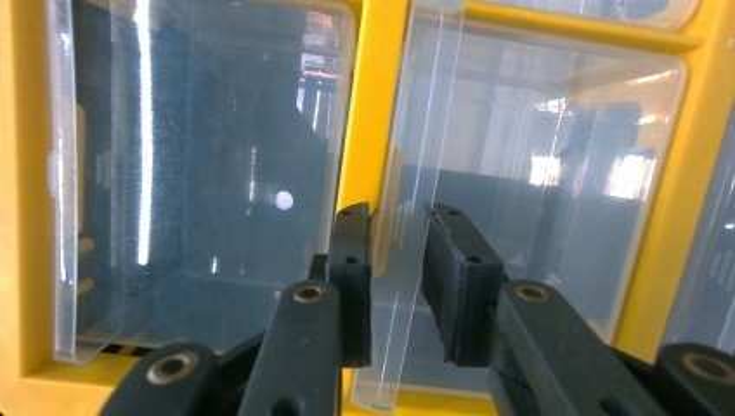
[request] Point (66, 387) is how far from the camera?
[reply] The depth is 4.3 inches.
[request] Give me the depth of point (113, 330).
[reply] Point (113, 330) sits about 4.8 inches away.
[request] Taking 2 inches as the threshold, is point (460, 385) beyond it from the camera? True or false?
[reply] True
